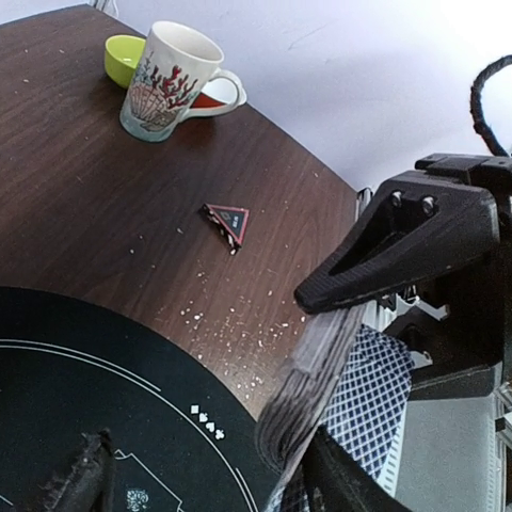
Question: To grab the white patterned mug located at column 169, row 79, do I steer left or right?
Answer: Left, that's it.

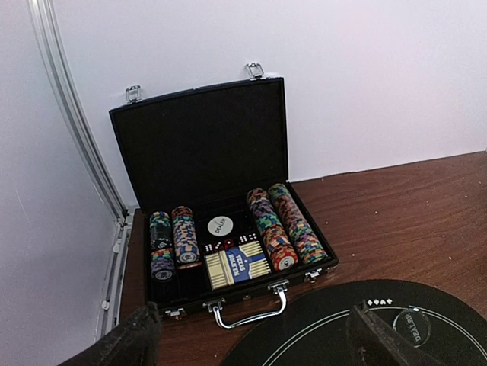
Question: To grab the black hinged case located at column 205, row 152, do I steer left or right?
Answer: Left, that's it.

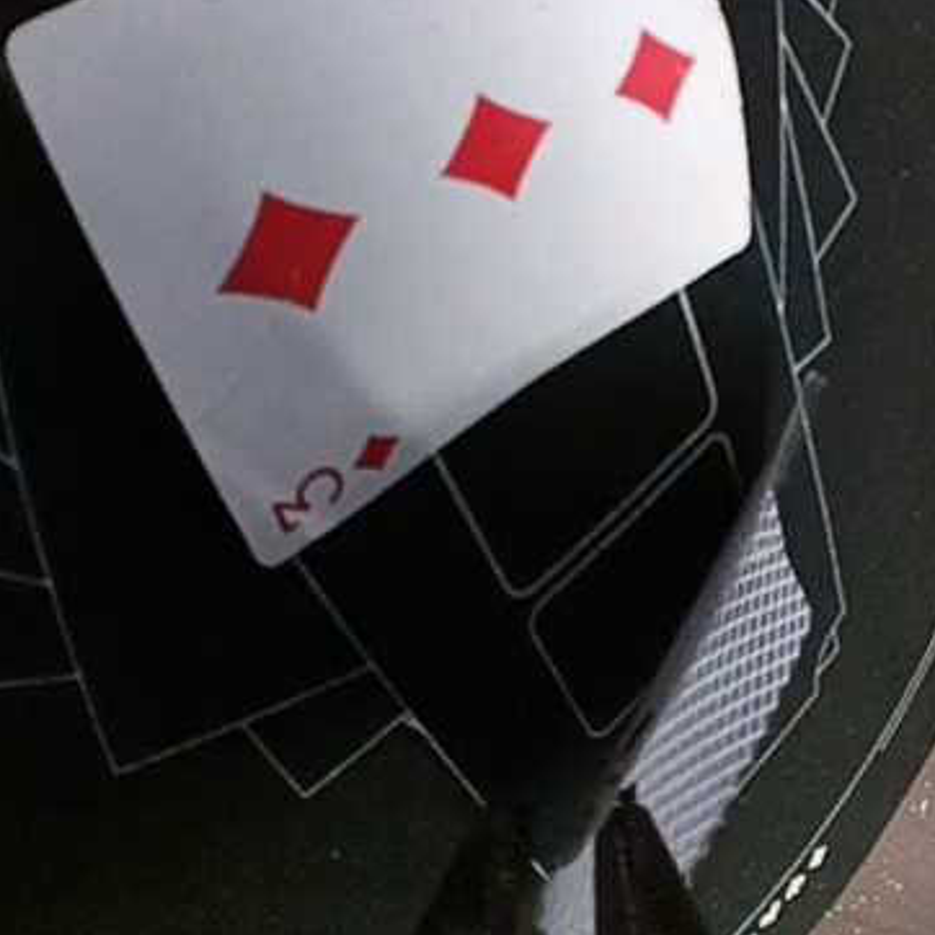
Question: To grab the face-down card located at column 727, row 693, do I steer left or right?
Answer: Right, that's it.

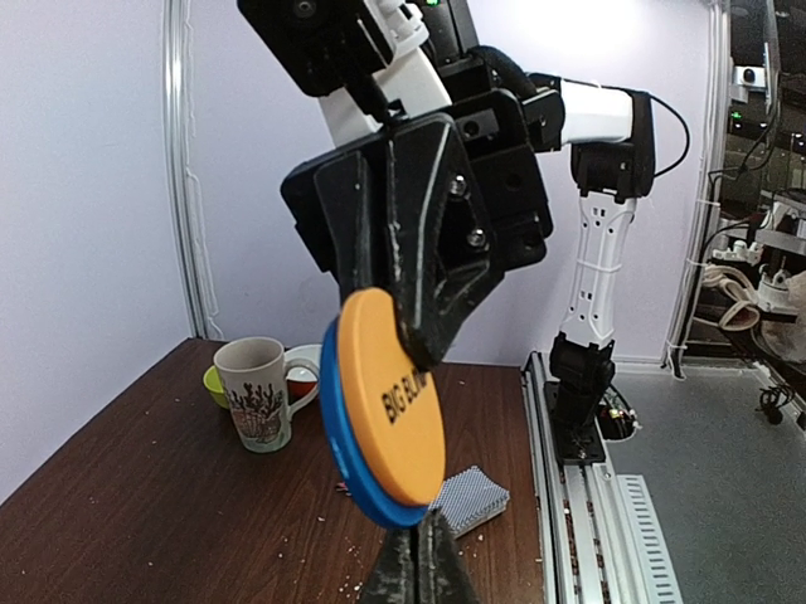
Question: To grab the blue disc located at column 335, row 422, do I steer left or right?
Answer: Left, that's it.

